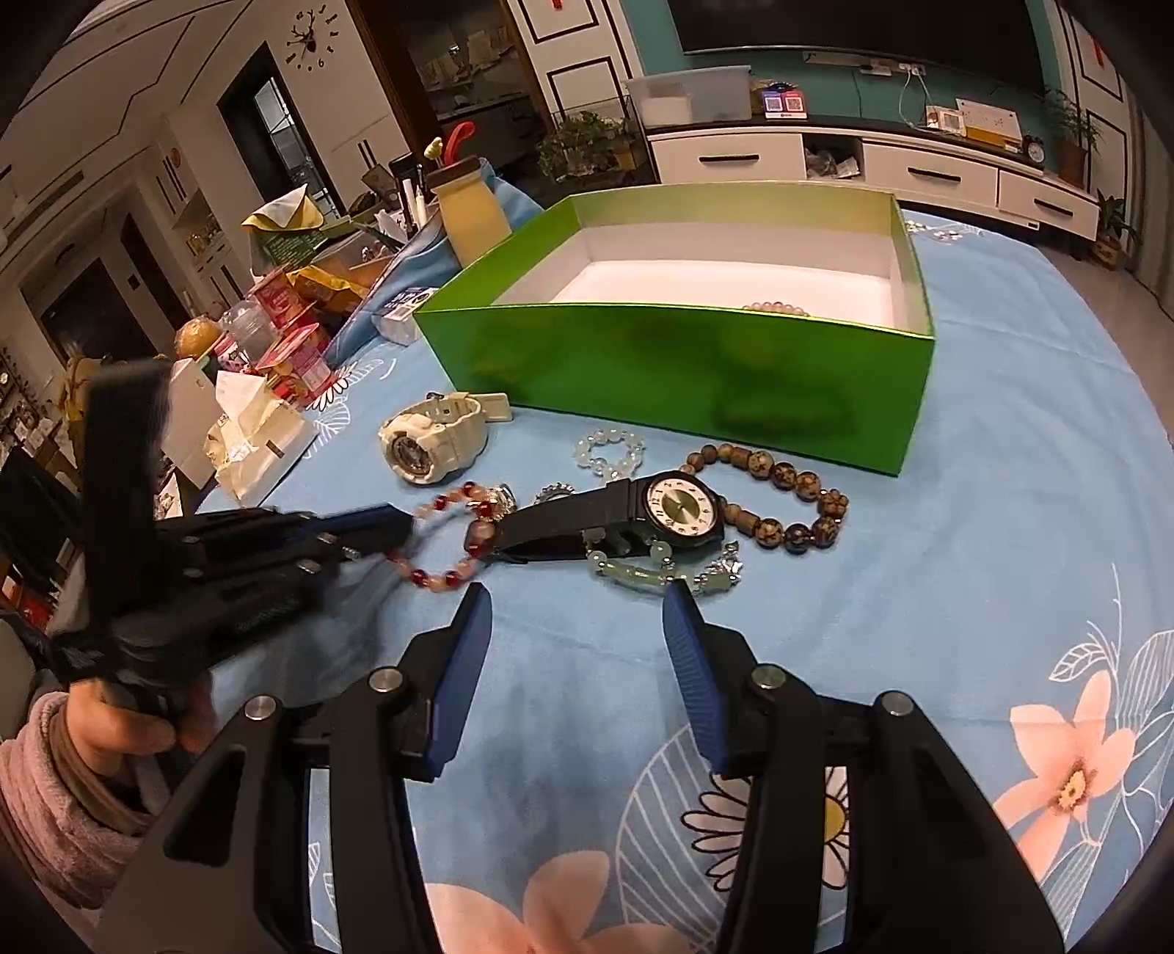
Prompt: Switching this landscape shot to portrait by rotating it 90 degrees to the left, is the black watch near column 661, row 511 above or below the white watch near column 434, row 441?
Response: above

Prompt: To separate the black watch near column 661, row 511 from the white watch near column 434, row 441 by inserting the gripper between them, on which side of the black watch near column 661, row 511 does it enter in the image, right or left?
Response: left

